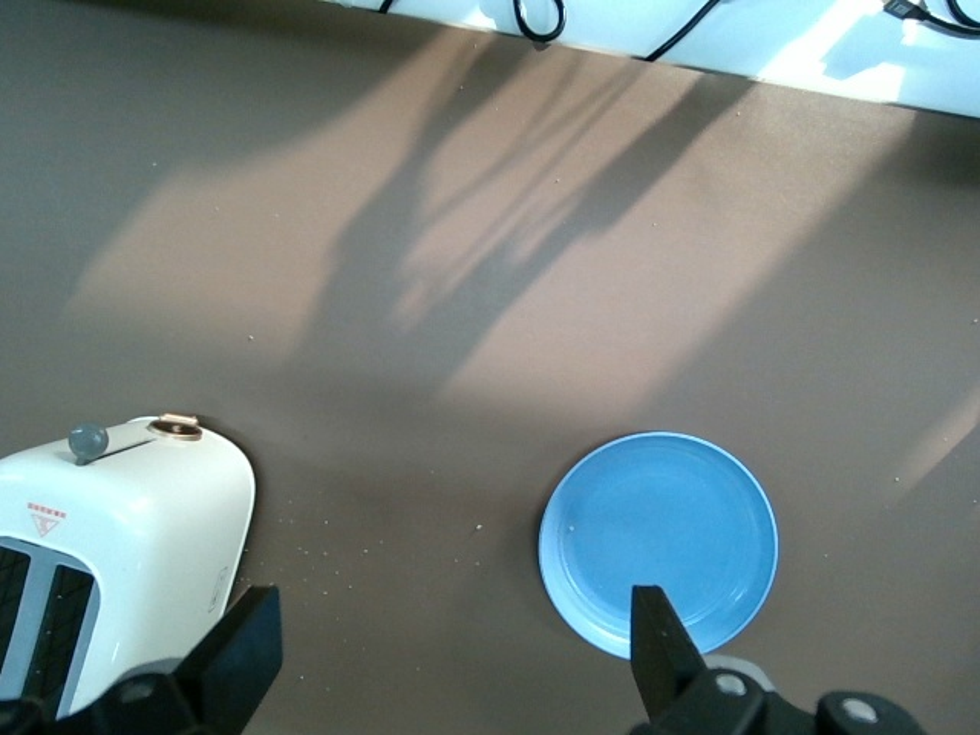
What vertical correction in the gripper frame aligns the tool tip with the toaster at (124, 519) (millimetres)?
45 millimetres down.
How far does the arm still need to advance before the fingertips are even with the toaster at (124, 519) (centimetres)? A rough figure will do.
About 19 centimetres.
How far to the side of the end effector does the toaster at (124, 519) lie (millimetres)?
217 millimetres left.
